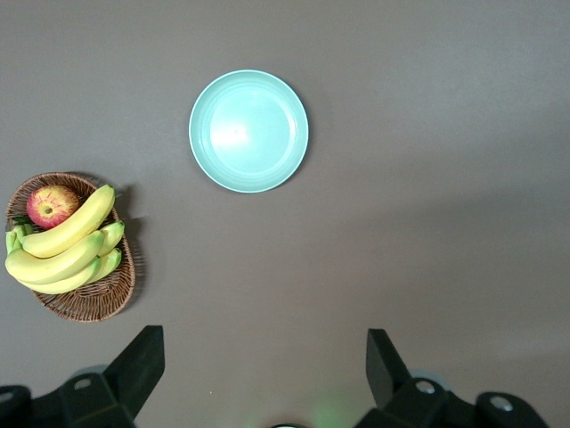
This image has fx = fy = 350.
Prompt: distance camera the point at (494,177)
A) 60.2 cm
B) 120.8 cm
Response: A

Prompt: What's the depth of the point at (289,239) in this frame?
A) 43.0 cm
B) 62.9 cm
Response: B

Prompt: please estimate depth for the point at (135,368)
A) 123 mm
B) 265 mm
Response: A

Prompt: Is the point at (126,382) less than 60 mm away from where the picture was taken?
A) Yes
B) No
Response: B

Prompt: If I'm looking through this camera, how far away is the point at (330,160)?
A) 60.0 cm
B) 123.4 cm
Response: A

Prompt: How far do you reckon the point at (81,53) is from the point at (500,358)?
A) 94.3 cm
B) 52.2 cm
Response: A

